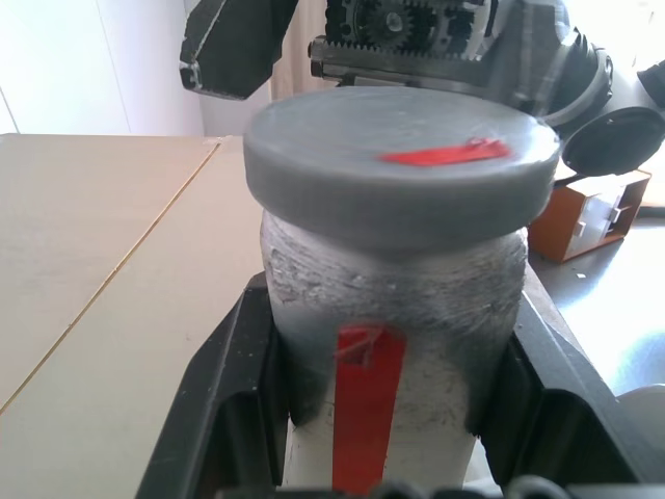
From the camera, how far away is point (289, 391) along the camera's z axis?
0.246 feet

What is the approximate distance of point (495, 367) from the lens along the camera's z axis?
0.068 meters

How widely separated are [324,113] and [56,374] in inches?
11.52

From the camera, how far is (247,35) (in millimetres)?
95

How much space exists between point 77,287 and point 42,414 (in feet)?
0.434

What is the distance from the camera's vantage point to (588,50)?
234 millimetres

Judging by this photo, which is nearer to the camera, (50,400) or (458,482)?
(458,482)

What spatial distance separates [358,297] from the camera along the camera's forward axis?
5.7 cm

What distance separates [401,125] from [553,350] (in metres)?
0.043

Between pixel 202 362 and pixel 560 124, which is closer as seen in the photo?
pixel 202 362

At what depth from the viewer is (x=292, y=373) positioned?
0.071m

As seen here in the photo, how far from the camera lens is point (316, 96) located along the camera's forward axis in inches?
2.92

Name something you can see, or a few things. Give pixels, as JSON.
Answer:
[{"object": "lid", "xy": [400, 167]}]

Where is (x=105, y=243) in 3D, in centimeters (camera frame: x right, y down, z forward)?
(-22.9, -0.8, 41.0)

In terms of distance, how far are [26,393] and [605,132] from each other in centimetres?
40.4

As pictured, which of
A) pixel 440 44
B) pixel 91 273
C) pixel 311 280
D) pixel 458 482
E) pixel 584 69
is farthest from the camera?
pixel 91 273

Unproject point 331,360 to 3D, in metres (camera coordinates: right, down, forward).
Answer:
(0.000, 0.017, 0.063)

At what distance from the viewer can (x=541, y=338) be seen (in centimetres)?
6.7
